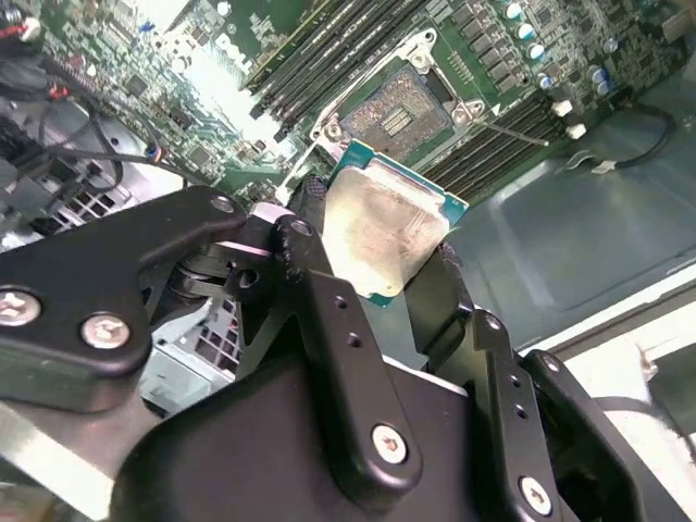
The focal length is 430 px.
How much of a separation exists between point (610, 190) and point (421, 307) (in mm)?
179

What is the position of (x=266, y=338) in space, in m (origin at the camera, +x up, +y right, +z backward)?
(-0.018, -0.018, -0.097)

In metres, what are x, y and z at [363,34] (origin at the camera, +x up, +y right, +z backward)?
(0.135, 0.011, -0.257)

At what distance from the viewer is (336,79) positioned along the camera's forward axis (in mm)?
275

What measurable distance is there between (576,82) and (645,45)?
0.136ft

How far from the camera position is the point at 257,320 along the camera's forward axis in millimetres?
107

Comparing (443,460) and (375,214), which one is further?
(375,214)

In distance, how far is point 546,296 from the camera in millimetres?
232

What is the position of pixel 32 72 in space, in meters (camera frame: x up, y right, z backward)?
(0.120, -0.202, -0.274)

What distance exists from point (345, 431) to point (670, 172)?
0.826 feet

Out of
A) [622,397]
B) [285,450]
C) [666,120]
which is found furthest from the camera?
[622,397]

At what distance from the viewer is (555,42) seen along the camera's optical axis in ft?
0.859

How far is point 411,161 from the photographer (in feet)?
1.002

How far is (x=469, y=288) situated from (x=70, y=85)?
11.40 inches

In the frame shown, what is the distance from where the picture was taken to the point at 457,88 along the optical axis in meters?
0.278

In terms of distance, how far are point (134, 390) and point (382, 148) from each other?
0.261 meters

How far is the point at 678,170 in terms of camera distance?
0.225 m

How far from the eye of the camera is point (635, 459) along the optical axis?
0.294 feet

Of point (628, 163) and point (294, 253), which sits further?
point (628, 163)

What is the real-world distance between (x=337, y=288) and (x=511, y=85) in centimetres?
24.2

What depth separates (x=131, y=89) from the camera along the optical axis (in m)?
0.282

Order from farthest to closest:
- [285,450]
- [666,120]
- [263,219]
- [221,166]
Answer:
1. [221,166]
2. [666,120]
3. [263,219]
4. [285,450]

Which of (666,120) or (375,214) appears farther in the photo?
(666,120)
